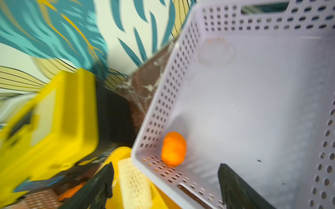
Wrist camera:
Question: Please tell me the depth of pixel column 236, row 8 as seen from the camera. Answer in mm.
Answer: ~232 millimeters

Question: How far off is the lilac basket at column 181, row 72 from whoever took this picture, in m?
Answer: ~0.283 meters

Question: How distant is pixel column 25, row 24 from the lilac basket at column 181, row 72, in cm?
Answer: ~35.5 centimeters

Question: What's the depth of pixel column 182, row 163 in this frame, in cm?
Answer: ~25.1 centimeters

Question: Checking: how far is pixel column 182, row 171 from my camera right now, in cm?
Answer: ~24.0 centimeters

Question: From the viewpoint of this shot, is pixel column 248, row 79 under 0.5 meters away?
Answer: yes

